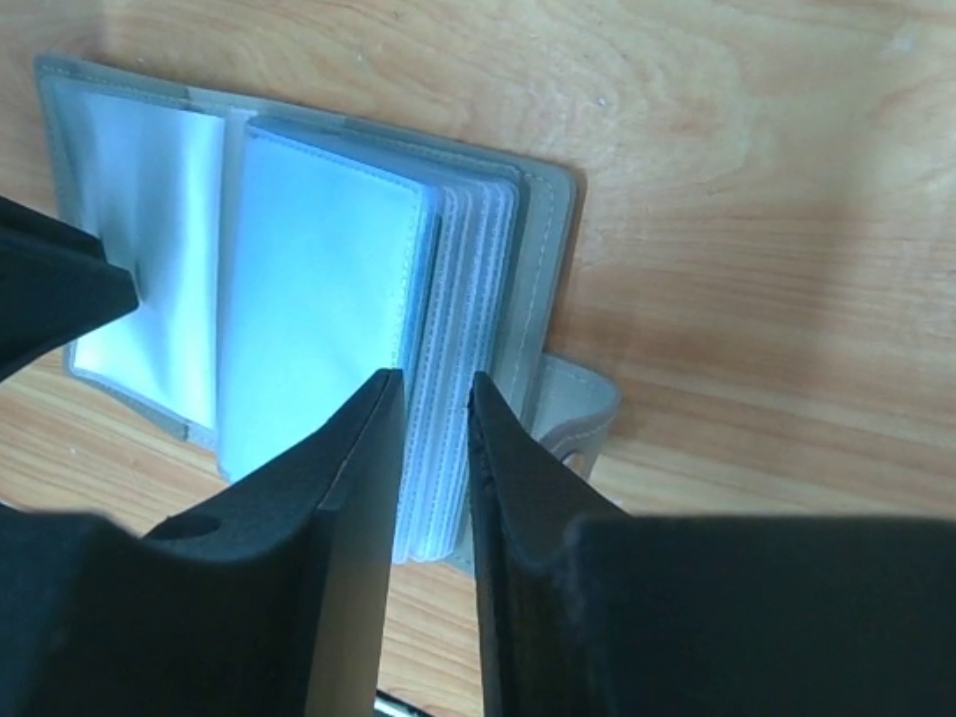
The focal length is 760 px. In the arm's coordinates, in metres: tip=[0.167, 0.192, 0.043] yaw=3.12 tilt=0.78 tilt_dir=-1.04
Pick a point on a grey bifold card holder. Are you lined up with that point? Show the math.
Grey bifold card holder: pixel (334, 243)
Where the gripper would land if it went straight down: (473, 363)
Offset right in the image ≈ -0.029 m
Offset up in the image ≈ 0.025 m
Image right, in the arm's axes = (cos(yaw), sin(yaw)) = (cos(3.12), sin(3.12)) = (-1.000, 0.022)
Image up, in the arm's axes = (-sin(yaw), cos(yaw)) = (-0.022, -1.000)
Move = offset right · image right + offset up · image up = -0.029 · (-1.000, 0.022) + 0.025 · (-0.022, -1.000) = (0.028, -0.026) m
Goal = tip + move = (0.167, 0.192) + (0.028, -0.026) = (0.195, 0.166) m
Distance to move = √(0.028² + (-0.026)²) = 0.038 m
Lined up (within 0.02 m)? 0.038 ≥ 0.02, so no
